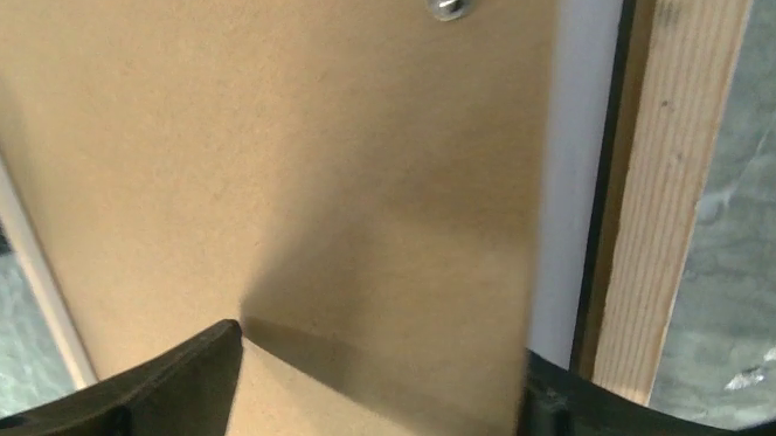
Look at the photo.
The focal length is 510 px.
**Question:** Can you tell how far the board at (314,165) is from the camera? Answer in a sentence.
**Answer:** The distance from the camera to the board at (314,165) is 4.7 inches.

**Question:** L/R offset to the board at (314,165) from the tips? Answer in a sentence.
**Answer:** I need to move sideways to line up with the board at (314,165), and the move is 0.3 inches left.

